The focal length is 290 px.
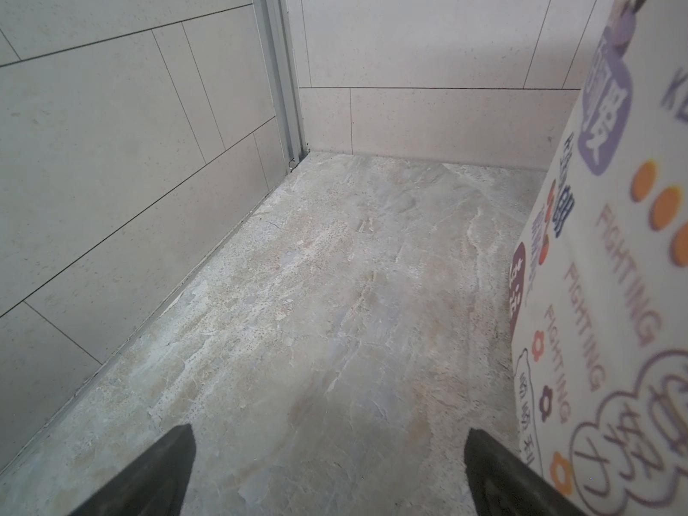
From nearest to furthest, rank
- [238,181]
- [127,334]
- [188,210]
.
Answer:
[127,334]
[188,210]
[238,181]

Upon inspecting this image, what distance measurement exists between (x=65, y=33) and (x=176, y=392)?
0.246 metres

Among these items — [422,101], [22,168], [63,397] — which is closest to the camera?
[22,168]

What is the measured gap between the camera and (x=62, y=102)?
200 mm

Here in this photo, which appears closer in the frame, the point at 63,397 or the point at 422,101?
the point at 63,397

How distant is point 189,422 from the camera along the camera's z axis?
18.0 cm

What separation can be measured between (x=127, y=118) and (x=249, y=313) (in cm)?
18.6

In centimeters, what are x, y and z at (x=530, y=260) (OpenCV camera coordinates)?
(10.8, 0.2, 17.3)

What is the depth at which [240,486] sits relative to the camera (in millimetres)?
154

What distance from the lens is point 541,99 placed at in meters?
0.360

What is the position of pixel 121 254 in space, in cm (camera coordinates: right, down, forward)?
(-20.0, -0.3, 24.8)

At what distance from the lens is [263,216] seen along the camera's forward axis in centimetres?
34.9

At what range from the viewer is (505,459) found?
0.077m

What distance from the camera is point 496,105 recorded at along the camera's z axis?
1.245ft

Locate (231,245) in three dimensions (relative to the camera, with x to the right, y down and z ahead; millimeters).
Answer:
(-126, -12, 314)

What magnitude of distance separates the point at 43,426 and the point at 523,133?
22.19 inches

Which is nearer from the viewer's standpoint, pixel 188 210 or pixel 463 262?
pixel 463 262

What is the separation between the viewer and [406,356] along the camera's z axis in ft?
0.667

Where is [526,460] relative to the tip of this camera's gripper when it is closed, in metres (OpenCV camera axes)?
(0.050, -0.010, -0.021)

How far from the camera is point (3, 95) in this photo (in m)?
0.172

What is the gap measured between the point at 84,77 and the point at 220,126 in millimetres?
131

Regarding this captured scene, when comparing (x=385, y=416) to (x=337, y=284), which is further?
(x=337, y=284)

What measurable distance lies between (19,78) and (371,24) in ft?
1.157

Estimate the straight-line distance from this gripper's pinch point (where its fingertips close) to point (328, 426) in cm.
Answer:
9.3

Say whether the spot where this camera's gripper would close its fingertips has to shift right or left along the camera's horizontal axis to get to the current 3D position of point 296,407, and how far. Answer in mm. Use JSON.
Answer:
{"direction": "left", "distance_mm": 26}

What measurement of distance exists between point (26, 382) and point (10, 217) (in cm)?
11.3

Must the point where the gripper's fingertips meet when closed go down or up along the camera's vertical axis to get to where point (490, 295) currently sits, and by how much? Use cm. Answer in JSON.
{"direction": "up", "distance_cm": 2.7}
